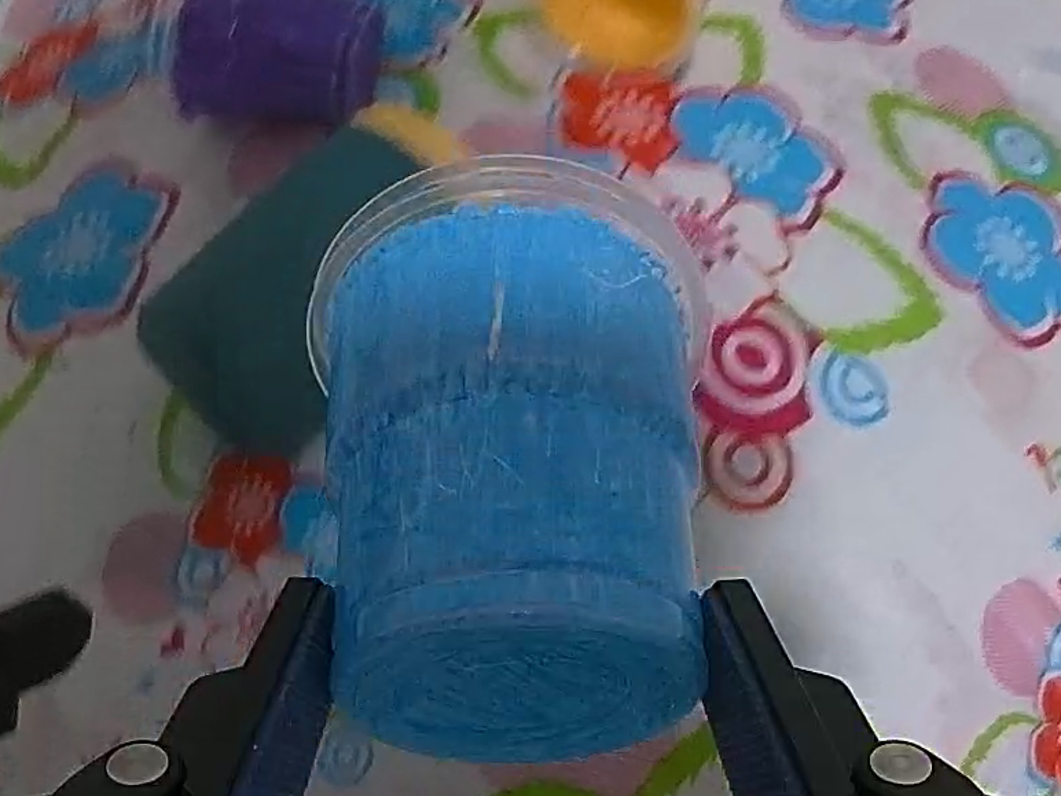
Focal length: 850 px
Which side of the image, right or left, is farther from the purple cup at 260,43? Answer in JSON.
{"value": "right"}
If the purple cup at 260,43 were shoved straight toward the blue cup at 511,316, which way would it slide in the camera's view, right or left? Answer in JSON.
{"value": "right"}
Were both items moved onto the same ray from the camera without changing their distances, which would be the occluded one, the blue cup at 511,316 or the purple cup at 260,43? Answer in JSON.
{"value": "the purple cup"}
